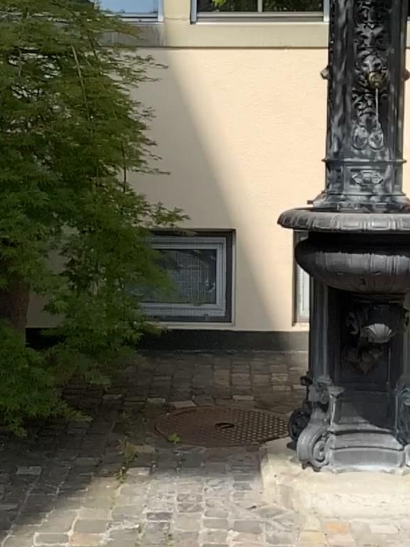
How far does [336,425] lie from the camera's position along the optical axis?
4.04 meters

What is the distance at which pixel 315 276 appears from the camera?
3599 millimetres

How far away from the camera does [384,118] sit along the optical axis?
3945 mm

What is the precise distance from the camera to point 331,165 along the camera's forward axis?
395cm

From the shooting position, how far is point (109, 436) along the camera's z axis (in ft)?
15.5

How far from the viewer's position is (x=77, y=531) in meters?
3.65

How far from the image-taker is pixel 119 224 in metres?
4.66

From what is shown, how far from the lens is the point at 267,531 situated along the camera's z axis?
366 centimetres

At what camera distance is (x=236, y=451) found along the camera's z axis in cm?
454
